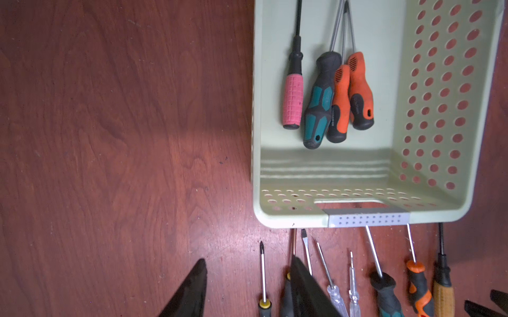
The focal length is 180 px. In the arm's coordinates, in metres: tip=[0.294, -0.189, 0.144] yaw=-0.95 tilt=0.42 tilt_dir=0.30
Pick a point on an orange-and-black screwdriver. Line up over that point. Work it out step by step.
Orange-and-black screwdriver: at (360, 93)
Spot straight below the gripper: (236, 195)
Error right in the picture ≈ 0.143 m
Error up in the picture ≈ 0.116 m
Picture right, in the arm's axes = (cos(yaw), sin(yaw)) = (cos(-0.95), sin(-0.95)) = (0.582, -0.813)
Picture up, in the arm's axes = (-sin(yaw), cos(yaw)) = (0.813, 0.582)
Move = error right * picture right + error up * picture up = 0.143 * (0.582, -0.813) + 0.116 * (0.813, 0.582) = (0.178, -0.049) m
Target = tip + move = (0.294, -0.189) + (0.178, -0.049) = (0.472, -0.238) m
Distance to move = sqrt(0.178^2 + (-0.049)^2) = 0.185 m
Lined up before the move (within 0.02 m)? 0.185 >= 0.02, so no
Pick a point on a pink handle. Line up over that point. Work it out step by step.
Pink handle: at (293, 94)
Spot straight below the gripper: (236, 195)
Error right in the picture ≈ 0.063 m
Error up in the picture ≈ 0.114 m
Picture right, in the arm's axes = (cos(yaw), sin(yaw)) = (cos(-0.95), sin(-0.95)) = (0.582, -0.813)
Picture up, in the arm's axes = (-sin(yaw), cos(yaw)) = (0.813, 0.582)
Move = error right * picture right + error up * picture up = 0.063 * (0.582, -0.813) + 0.114 * (0.813, 0.582) = (0.129, 0.015) m
Target = tip + move = (0.294, -0.189) + (0.129, 0.015) = (0.423, -0.174) m
Distance to move = sqrt(0.129^2 + 0.015^2) = 0.130 m
Lined up before the move (within 0.02 m)? 0.130 >= 0.02, so no
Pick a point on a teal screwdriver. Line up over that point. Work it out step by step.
Teal screwdriver: at (318, 112)
Spot straight below the gripper: (236, 195)
Error right in the picture ≈ 0.089 m
Error up in the picture ≈ 0.093 m
Picture right, in the arm's axes = (cos(yaw), sin(yaw)) = (cos(-0.95), sin(-0.95)) = (0.582, -0.813)
Picture up, in the arm's axes = (-sin(yaw), cos(yaw)) = (0.813, 0.582)
Move = error right * picture right + error up * picture up = 0.089 * (0.582, -0.813) + 0.093 * (0.813, 0.582) = (0.127, -0.018) m
Target = tip + move = (0.294, -0.189) + (0.127, -0.018) = (0.421, -0.207) m
Distance to move = sqrt(0.127^2 + (-0.018)^2) = 0.128 m
Lined up before the move (within 0.02 m)? 0.128 >= 0.02, so no
